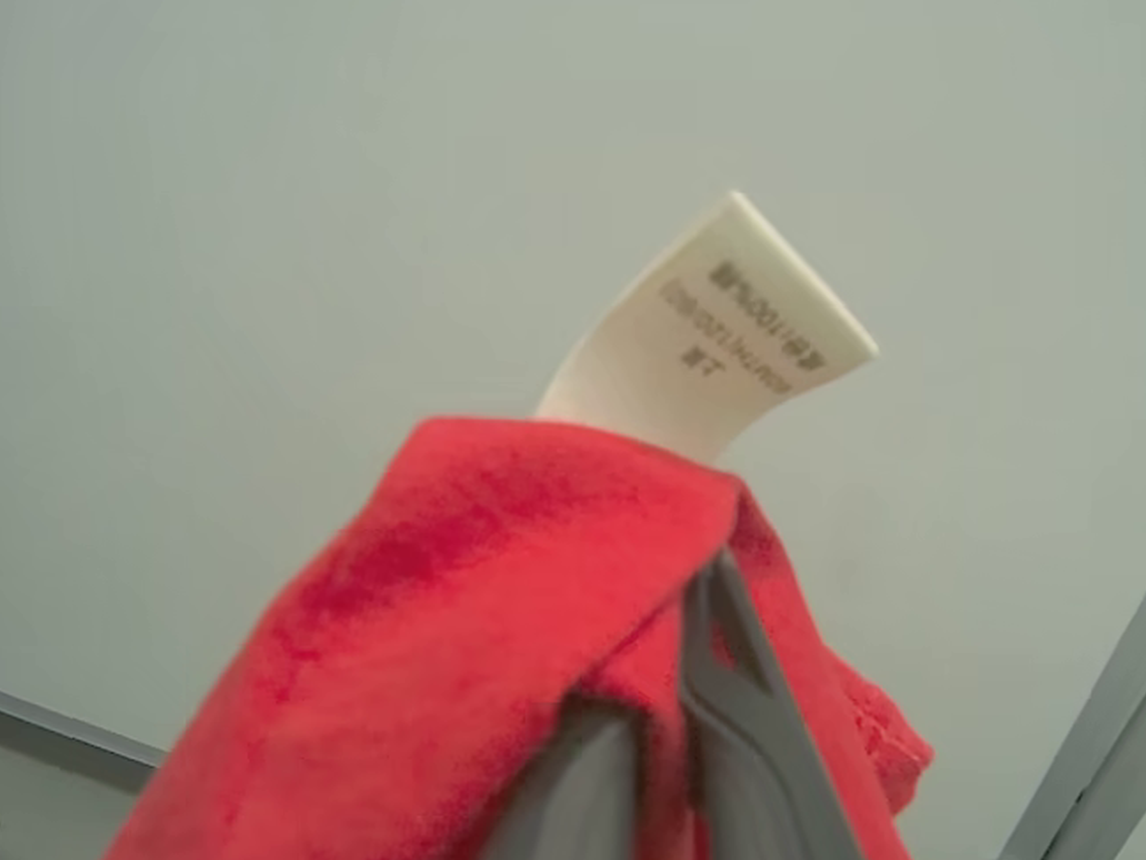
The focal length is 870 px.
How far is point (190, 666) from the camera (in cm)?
69.8
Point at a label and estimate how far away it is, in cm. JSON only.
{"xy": [729, 333], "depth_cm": 10.3}
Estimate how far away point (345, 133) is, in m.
0.546
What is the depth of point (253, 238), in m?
0.578
